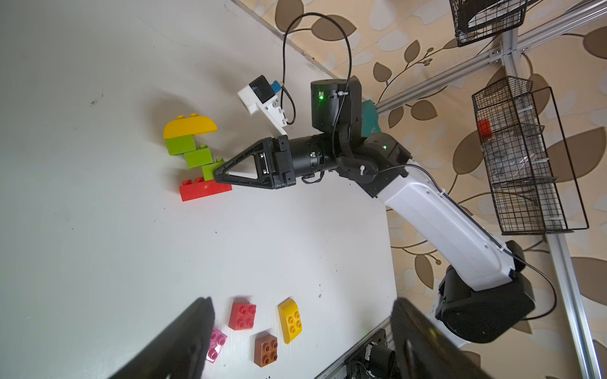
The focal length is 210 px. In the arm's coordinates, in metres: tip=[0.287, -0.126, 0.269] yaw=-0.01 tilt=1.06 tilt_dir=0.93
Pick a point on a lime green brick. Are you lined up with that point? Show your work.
Lime green brick: pixel (180, 145)
Spot straight below the gripper: (152, 279)
Error right in the picture ≈ -0.006 m (measured in the arm's xy plane; from this camera angle, the point appears right of the landing spot)
Error up in the picture ≈ 0.159 m
Picture right, in the arm's axes = (cos(yaw), sin(yaw)) = (cos(-0.01), sin(-0.01)) = (1.000, -0.010)
Picture up, in the arm's axes = (-sin(yaw), cos(yaw)) = (0.010, 1.000)
Move = error right × picture right + error up × picture up = -0.006 × (1.000, -0.010) + 0.159 × (0.010, 1.000) = (-0.004, 0.159) m
Goal = tip + move = (0.287, -0.126) + (-0.004, 0.159) = (0.283, 0.033) m
Distance to move = √((-0.004)² + 0.159²) = 0.159 m
Lined up (within 0.02 m)? 0.159 ≥ 0.02, so no
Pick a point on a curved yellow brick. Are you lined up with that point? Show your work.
Curved yellow brick: pixel (197, 125)
Spot straight below the gripper: (152, 279)
Error right in the picture ≈ 0.007 m
Error up in the picture ≈ 0.187 m
Picture right, in the arm's axes = (cos(yaw), sin(yaw)) = (cos(-0.01), sin(-0.01)) = (1.000, -0.010)
Picture up, in the arm's axes = (-sin(yaw), cos(yaw)) = (0.010, 1.000)
Move = error right × picture right + error up × picture up = 0.007 × (1.000, -0.010) + 0.187 × (0.010, 1.000) = (0.009, 0.187) m
Goal = tip + move = (0.287, -0.126) + (0.009, 0.187) = (0.296, 0.061) m
Distance to move = √(0.009² + 0.187²) = 0.187 m
Lined up (within 0.02 m)? 0.187 ≥ 0.02, so no
